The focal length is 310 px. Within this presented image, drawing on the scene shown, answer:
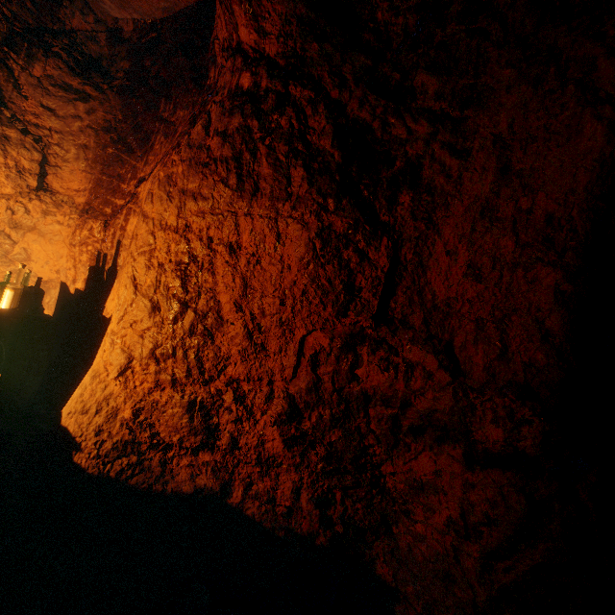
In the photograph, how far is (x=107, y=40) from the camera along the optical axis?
12.6 feet

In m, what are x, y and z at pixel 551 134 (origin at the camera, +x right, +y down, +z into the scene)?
(0.99, -0.71, 1.25)

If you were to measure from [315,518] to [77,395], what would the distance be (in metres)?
2.17

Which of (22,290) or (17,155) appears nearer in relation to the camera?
(22,290)

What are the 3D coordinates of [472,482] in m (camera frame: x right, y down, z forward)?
(0.82, 0.87, 1.53)

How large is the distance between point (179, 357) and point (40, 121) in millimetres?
3491

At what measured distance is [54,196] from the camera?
149 inches

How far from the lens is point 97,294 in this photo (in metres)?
3.58

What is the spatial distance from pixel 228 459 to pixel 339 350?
119 cm

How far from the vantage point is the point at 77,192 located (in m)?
3.79

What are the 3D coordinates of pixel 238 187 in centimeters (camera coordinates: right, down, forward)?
(-50, -87, 225)

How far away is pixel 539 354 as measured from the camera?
1268mm

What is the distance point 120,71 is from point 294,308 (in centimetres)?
403

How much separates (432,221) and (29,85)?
15.5ft

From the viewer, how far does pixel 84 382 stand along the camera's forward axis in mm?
2617

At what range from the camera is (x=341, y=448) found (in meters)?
2.01

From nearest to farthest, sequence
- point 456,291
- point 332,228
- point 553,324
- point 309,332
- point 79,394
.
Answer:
point 553,324 < point 456,291 < point 332,228 < point 309,332 < point 79,394

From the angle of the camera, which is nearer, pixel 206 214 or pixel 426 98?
pixel 426 98

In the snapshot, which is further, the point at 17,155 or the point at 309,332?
the point at 17,155

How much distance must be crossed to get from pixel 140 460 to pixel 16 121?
3.95 meters

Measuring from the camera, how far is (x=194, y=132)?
103 inches

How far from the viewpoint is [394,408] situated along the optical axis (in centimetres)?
182

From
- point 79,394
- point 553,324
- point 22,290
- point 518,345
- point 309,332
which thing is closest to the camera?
point 553,324
